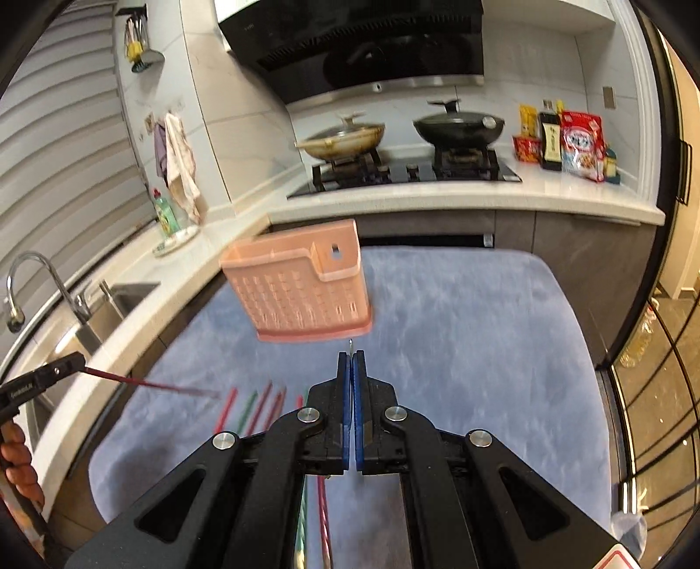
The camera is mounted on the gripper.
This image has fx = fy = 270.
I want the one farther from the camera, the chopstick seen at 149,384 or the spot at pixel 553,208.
spot at pixel 553,208
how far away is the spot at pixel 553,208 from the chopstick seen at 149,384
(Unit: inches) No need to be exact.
38
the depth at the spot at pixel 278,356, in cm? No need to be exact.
38
